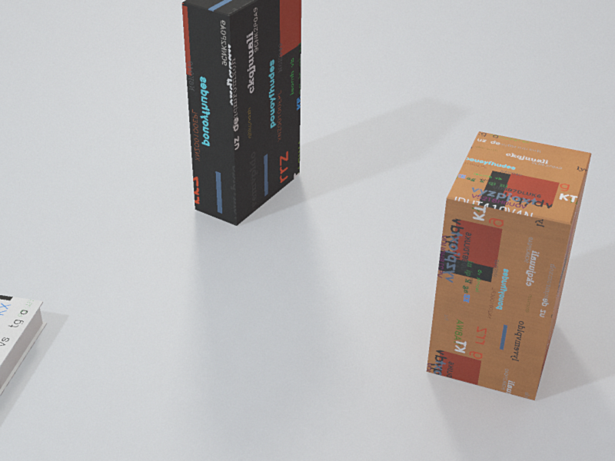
measured depth of point [395, 212]:
71.1 cm
more remote of point [528, 243] and point [296, 350]:
point [296, 350]
lens-to-point [262, 151] distance:
68.9 cm
the box @ [242, 101] distance from viewpoint:
64.6 cm
point [244, 153] depth value:
66.9 cm
range to point [298, 121]:
72.0 cm
point [206, 127] depth (from camera):
66.0 cm
